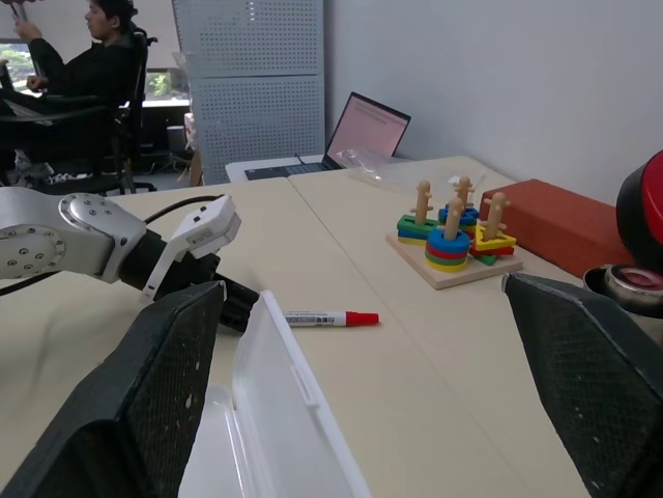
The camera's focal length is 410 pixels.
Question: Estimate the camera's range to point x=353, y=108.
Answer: 128.3 centimeters

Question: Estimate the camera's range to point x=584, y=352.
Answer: 7.1 centimeters

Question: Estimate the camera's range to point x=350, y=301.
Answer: 46.3 centimeters

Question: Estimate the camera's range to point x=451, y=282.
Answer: 48.4 centimeters

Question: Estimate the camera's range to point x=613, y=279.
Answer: 38.4 centimeters

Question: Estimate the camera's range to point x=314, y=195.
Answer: 72.8 centimeters

